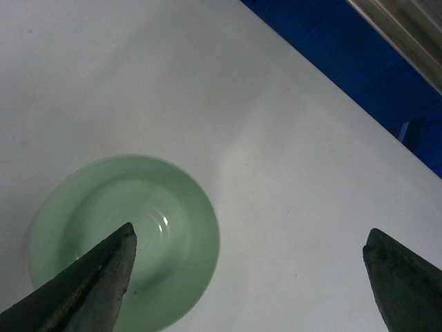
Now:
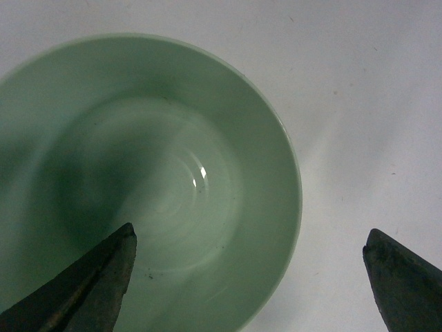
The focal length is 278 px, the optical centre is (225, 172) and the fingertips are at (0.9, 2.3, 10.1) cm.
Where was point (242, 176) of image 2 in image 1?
[190, 222]
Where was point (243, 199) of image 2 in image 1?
[191, 236]
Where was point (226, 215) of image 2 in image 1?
[182, 248]
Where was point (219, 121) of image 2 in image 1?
[174, 190]
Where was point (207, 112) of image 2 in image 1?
[166, 185]
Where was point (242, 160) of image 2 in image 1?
[189, 212]
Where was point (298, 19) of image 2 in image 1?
[219, 123]
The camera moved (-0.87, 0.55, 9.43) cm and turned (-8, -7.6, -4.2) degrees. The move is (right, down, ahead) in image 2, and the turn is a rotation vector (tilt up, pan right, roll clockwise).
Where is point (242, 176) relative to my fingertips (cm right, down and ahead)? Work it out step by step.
Match in image 1: (190, 222)
Lens distortion: small
Corrected for the turn = (190, 222) rotated by (8, 7.6, 4.2) degrees = (225, 181)
Parallax in x = 225 − 242 = -17 px
Pixels from centre = 225 − 225 = 0 px
Depth = (focal length × move right − pixels from centre × move ahead) / parallax = (278 × (-0.87) − 0 × 9.43) / (-17) = (-241.86 − 0) / (-17) = -241.86 / (-17) = 14.2 cm
Right of the camera = (x − centre x) × depth / focal length = (242 − 225) × 14.2 / 278 = 0.9 cm
Down from the camera = (y − centre y) × depth / focal length = (176 − 172) × 14.2 / 278 = 0.2 cm
From the fingertips = (right, down, depth) − fingertips = (0.9, 0.2, 14.2) − (0.9, 2.3, 10.1) = (0.0, -2.1, 4.1) cm
Between the fingers? no
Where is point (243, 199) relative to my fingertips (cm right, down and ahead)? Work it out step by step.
Match in image 1: (191, 236)
Lens distortion: small
Corrected for the turn = (191, 236) rotated by (8, 7.6, 4.2) degrees = (225, 195)
Parallax in x = 225 − 243 = -18 px
Pixels from centre = 225 − 225 = 0 px
Depth = (focal length × move right − pixels from centre × move ahead) / parallax = (278 × (-0.87) − 0 × 9.43) / (-18) = (-241.86 − 0) / (-18) = -241.86 / (-18) = 13.4 cm
Right of the camera = (x − centre x) × depth / focal length = (243 − 225) × 13.4 / 278 = 0.9 cm
Down from the camera = (y − centre y) × depth / focal length = (199 − 172) × 13.4 / 278 = 1.3 cm
From the fingertips = (right, down, depth) − fingertips = (0.9, 1.3, 13.4) − (0.9, 2.3, 10.1) = (0.0, -1.0, 3.3) cm
Between the fingers? no
